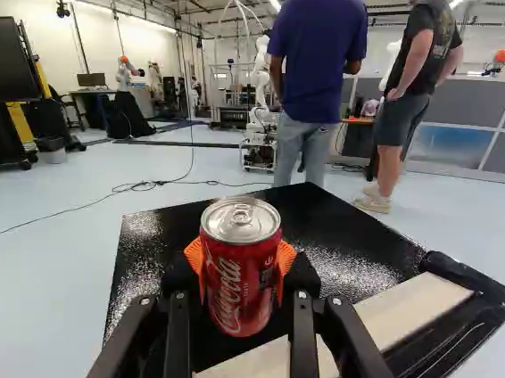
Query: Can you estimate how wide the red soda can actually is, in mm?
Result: 49
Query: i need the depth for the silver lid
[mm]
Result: 144
